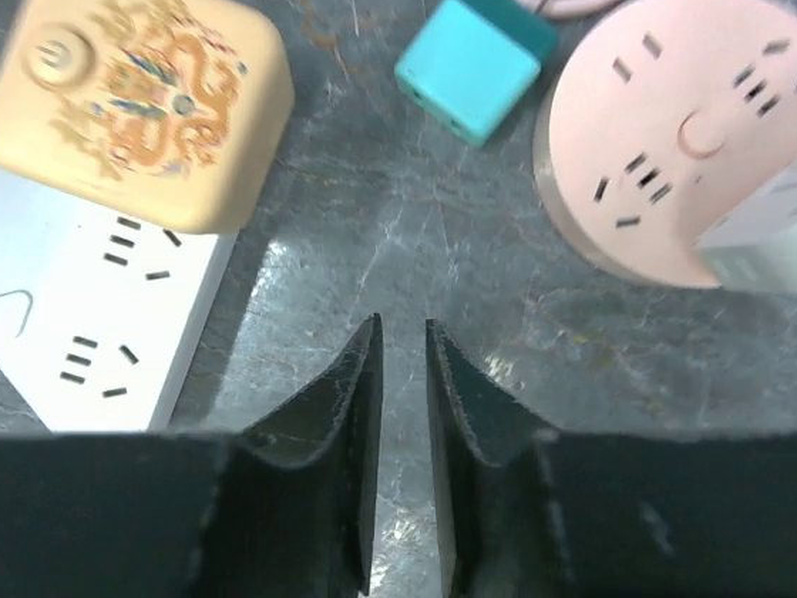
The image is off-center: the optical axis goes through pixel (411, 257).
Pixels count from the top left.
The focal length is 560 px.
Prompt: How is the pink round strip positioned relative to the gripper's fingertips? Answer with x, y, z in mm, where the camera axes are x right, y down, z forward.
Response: (91, -63, 31)

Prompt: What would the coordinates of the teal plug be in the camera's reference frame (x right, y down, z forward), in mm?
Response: (18, -65, 187)

